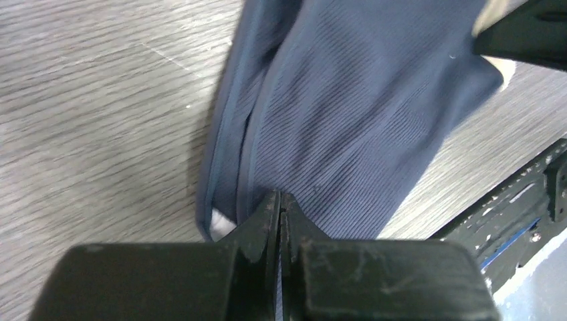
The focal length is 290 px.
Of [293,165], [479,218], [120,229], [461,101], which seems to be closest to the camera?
[120,229]

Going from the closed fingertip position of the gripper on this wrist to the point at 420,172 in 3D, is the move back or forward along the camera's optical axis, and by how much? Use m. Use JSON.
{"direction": "forward", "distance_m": 0.040}

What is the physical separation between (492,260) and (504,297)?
63 mm

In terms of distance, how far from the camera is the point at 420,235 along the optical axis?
0.216 metres

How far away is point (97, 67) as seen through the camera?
0.350 ft

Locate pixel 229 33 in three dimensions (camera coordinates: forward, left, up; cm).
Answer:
(12.4, 2.3, 5.6)

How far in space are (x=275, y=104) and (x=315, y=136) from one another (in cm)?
2.7

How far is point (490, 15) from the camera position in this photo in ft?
0.596

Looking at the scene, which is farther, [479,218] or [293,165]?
[479,218]

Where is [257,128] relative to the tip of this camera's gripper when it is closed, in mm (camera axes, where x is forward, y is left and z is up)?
(-14, 10, 34)

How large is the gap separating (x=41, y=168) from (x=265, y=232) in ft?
0.289

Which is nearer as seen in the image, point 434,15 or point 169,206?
point 169,206

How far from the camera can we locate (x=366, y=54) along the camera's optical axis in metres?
0.153

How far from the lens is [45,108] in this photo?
0.103 m

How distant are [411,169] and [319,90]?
8.5cm

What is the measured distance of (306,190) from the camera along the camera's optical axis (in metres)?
0.153

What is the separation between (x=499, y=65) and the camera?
19.4cm

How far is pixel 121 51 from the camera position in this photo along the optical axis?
10.9cm

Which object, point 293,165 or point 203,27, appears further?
point 293,165

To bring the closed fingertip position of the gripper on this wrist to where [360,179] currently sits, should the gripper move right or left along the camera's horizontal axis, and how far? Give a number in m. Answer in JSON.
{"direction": "right", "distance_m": 0.047}

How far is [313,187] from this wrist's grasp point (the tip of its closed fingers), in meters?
0.020

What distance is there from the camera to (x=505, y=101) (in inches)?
8.91

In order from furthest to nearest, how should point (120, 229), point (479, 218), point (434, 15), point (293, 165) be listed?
1. point (479, 218)
2. point (434, 15)
3. point (293, 165)
4. point (120, 229)

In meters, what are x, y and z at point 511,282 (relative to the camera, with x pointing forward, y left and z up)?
(0.294, -0.236, -0.124)

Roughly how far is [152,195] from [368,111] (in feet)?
0.391

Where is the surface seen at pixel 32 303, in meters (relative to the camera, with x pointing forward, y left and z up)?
(0.114, 0.100, -0.056)

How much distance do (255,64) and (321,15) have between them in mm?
41
